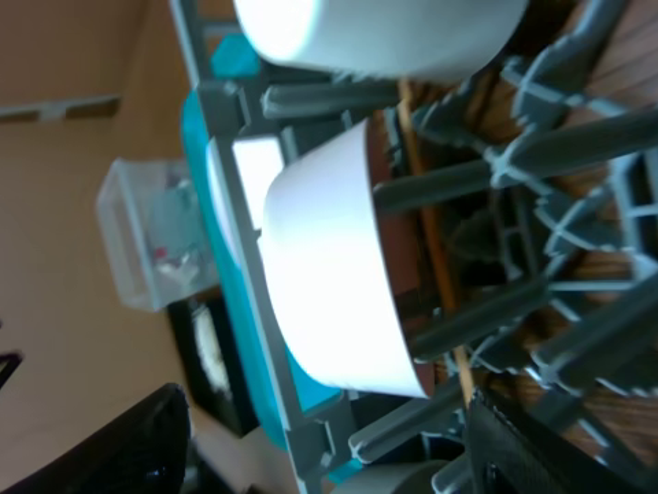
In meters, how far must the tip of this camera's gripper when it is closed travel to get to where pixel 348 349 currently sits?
0.06

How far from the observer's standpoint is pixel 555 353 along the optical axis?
0.12 meters

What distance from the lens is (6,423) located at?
90.8 cm

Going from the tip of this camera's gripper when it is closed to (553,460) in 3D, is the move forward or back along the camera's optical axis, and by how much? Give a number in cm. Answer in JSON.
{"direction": "back", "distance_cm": 3.3}

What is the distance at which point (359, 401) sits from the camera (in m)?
0.26

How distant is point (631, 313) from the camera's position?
128 mm

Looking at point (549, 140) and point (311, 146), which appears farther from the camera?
point (311, 146)

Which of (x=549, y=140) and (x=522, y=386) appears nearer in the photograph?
(x=549, y=140)

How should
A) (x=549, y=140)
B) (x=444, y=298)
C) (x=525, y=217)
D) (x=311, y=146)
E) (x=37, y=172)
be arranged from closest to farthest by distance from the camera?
(x=549, y=140)
(x=525, y=217)
(x=444, y=298)
(x=311, y=146)
(x=37, y=172)

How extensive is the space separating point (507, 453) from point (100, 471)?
0.06 meters

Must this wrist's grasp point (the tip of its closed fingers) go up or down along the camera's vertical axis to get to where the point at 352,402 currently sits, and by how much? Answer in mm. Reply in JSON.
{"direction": "down", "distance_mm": 55}

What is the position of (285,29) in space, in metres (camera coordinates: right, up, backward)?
(-0.013, 0.065, -0.132)

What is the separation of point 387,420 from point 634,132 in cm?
15.3

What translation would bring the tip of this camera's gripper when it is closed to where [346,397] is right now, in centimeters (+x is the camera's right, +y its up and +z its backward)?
(1.1, -5.1, -16.0)

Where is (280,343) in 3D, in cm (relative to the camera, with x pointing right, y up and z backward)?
(-2.6, -5.1, -23.6)

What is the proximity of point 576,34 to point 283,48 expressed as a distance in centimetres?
10.0

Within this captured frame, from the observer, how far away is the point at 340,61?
14.4 centimetres

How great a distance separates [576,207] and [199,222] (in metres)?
0.46

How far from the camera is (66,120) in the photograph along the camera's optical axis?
41.44 inches

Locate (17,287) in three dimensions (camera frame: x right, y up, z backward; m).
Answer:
(-0.675, -0.088, -0.949)

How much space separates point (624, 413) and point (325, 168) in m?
0.16

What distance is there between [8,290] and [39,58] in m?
0.51

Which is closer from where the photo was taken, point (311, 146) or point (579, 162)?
point (579, 162)

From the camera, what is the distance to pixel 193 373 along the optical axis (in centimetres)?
76.9

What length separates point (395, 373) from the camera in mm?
150

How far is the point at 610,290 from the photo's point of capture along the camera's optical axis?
0.550 ft

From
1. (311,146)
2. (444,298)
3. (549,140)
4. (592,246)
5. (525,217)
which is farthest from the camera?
(311,146)
